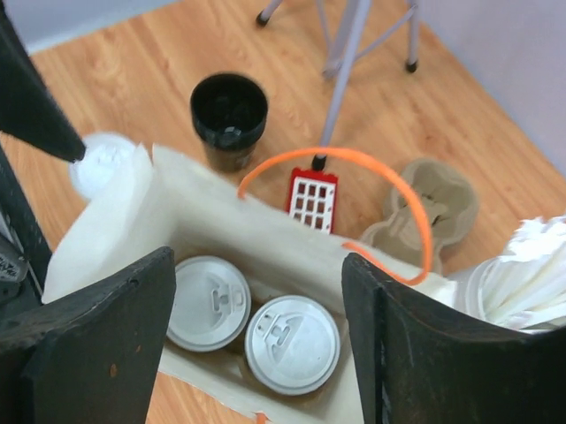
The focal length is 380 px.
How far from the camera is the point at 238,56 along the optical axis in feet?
1.982

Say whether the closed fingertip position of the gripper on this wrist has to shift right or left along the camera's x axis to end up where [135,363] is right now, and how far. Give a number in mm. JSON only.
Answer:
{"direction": "left", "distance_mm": 32}

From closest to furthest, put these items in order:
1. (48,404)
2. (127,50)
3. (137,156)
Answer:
1. (48,404)
2. (137,156)
3. (127,50)

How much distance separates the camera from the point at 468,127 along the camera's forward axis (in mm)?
616

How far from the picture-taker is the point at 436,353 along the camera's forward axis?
63 millimetres

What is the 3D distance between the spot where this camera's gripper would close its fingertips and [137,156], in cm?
13.5

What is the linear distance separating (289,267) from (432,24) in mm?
567

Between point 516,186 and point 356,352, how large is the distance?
583 mm

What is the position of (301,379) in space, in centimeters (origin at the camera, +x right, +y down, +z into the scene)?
(1.6, 15.0, 34.1)

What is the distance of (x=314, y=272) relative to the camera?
32.8cm

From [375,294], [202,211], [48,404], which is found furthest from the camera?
[202,211]

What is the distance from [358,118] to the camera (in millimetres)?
594

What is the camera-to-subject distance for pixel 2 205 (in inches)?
18.86

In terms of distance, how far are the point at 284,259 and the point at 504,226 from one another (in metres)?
0.396

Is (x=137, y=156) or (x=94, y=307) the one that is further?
(x=137, y=156)

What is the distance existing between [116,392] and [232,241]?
0.254 meters

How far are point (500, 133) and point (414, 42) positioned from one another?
20.7cm

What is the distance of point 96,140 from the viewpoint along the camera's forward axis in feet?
1.543

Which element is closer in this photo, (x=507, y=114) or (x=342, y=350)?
(x=342, y=350)

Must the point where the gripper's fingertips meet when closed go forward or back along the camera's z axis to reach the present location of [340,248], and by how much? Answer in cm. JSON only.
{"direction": "forward", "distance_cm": 10.5}

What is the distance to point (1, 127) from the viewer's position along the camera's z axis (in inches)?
7.95

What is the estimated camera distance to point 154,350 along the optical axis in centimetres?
12.2

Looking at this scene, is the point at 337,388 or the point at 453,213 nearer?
the point at 337,388

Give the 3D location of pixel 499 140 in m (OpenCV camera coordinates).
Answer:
(0.348, -0.115, 0.615)

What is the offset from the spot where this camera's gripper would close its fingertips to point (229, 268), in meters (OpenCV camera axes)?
(-0.043, 0.038, 0.222)

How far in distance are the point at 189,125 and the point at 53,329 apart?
0.511 meters

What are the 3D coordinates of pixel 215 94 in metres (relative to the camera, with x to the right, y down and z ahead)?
(-0.083, -0.144, 0.463)
